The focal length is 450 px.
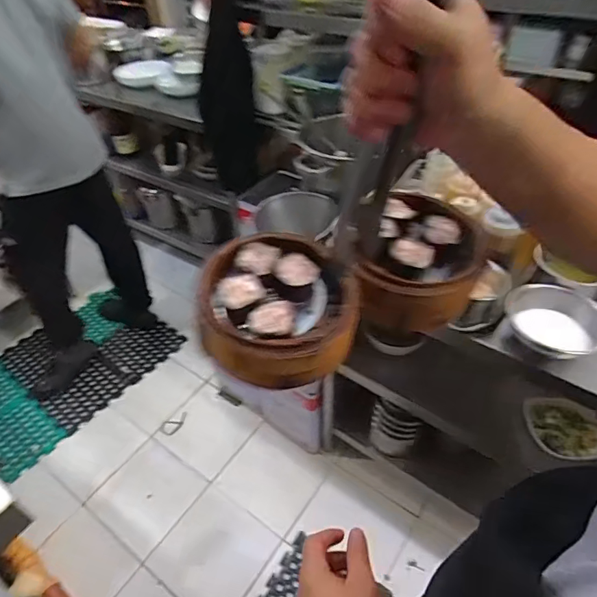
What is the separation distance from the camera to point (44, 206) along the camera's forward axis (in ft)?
5.593

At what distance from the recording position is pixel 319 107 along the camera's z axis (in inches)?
58.67

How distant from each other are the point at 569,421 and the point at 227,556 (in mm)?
1010

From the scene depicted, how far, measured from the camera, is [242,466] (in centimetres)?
150.1

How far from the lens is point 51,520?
1.433 metres

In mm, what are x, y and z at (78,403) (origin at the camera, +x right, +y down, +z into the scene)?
(-898, 427, 1780)

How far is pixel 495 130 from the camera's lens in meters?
0.322

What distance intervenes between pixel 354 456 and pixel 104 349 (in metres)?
1.196

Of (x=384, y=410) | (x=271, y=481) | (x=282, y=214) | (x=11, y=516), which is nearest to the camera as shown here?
(x=11, y=516)

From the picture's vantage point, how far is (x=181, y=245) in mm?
2417

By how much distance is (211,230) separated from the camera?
2.224 meters

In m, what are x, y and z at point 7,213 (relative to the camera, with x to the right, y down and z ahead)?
(-1.116, -0.326, 1.674)

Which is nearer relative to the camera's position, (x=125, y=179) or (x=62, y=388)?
(x=62, y=388)

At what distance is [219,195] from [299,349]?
168.0 cm

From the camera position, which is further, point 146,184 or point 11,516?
point 146,184

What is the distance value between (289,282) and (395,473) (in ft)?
4.271

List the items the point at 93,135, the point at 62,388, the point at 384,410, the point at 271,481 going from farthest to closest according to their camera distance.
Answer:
the point at 62,388
the point at 93,135
the point at 271,481
the point at 384,410

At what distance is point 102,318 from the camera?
81.70 inches

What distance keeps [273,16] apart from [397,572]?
1676 mm

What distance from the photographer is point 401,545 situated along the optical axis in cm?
135.9

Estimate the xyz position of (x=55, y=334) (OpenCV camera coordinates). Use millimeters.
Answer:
(-1094, 163, 1968)

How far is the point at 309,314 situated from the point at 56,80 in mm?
1342
